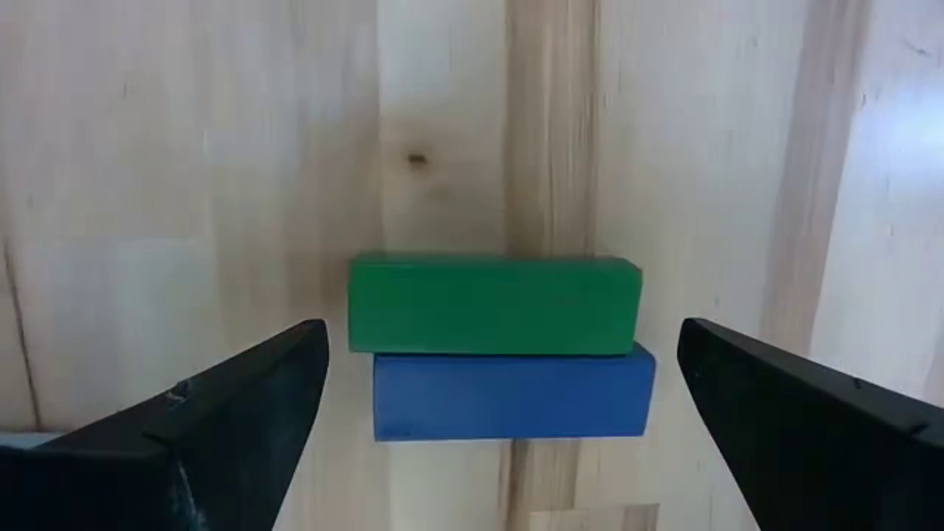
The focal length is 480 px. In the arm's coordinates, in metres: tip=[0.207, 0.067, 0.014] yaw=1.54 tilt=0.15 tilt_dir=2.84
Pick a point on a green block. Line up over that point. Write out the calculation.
Green block: pixel (494, 304)
Where the gripper would land: (508, 324)
Gap right in the picture ≈ -0.004 m
Gap up in the picture ≈ 0.006 m
Picture right, in the arm's axes = (cos(yaw), sin(yaw)) = (cos(1.54), sin(1.54)) = (0.031, 1.000)
Picture up, in the arm's axes = (-sin(yaw), cos(yaw)) = (-1.000, 0.031)
Move = gap right * picture right + gap up * picture up = -0.004 * (0.031, 1.000) + 0.006 * (-1.000, 0.031) = (-0.006, -0.004) m
Target = tip + move = (0.207, 0.067) + (-0.006, -0.004) = (0.201, 0.063) m
Length of the move = sqrt((-0.006)^2 + (-0.004)^2) = 0.007 m
Lined up before the move (within 0.02 m)? 0.007 < 0.02, so yes
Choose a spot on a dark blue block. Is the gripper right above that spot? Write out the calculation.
Dark blue block: pixel (512, 394)
Where the gripper would land: (508, 324)
Gap right in the picture ≈ 0.002 m
Gap up in the picture ≈ -0.019 m
Picture right, in the arm's axes = (cos(yaw), sin(yaw)) = (cos(1.54), sin(1.54)) = (0.031, 1.000)
Picture up, in the arm's axes = (-sin(yaw), cos(yaw)) = (-1.000, 0.031)
Move = gap right * picture right + gap up * picture up = 0.002 * (0.031, 1.000) + (-0.019) * (-1.000, 0.031) = (0.019, 0.001) m
Target = tip + move = (0.207, 0.067) + (0.019, 0.001) = (0.226, 0.068) m
Length of the move = sqrt(0.019^2 + 0.001^2) = 0.019 m
Lined up (within 0.02 m)? 0.019 < 0.02, so yes
